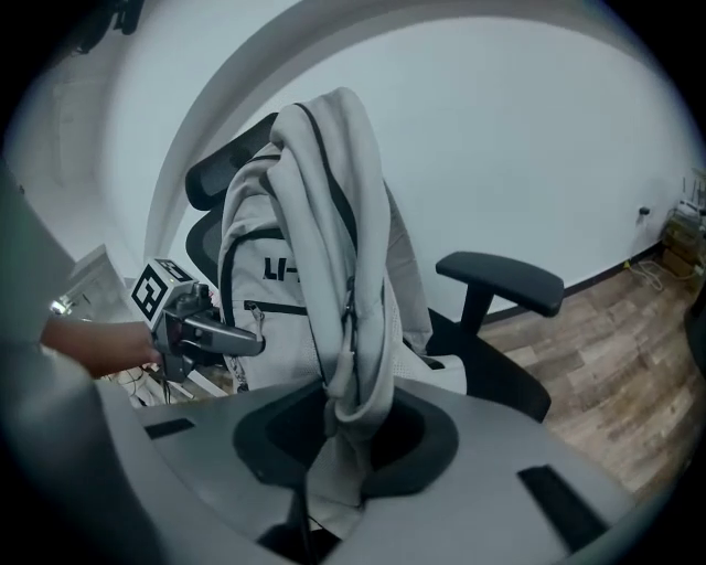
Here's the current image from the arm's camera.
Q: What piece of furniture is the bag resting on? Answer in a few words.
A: On an office chair
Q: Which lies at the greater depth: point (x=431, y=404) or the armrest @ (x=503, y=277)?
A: armrest @ (x=503, y=277)
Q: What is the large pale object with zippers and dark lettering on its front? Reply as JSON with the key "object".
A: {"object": "backpack"}
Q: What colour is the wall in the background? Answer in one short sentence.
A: The wall is white.
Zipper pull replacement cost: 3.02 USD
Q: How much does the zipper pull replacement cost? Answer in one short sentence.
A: The zipper pull replacement costs 3.02 USD.
